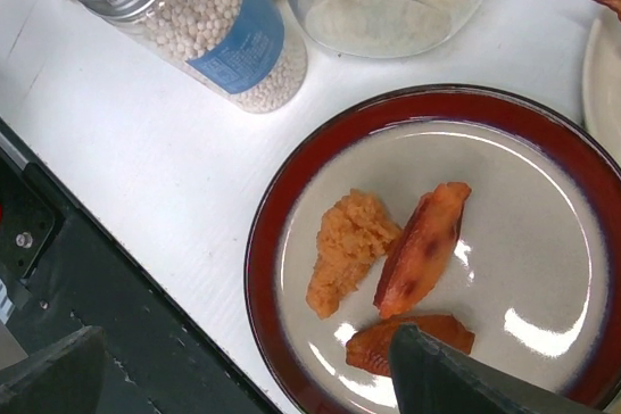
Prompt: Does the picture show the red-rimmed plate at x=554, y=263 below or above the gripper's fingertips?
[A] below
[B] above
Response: [B] above

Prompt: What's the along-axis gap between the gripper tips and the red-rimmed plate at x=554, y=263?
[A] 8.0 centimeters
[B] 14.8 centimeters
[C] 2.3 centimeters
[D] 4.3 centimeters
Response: [A] 8.0 centimeters

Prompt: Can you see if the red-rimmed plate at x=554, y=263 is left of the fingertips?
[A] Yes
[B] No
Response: [B] No

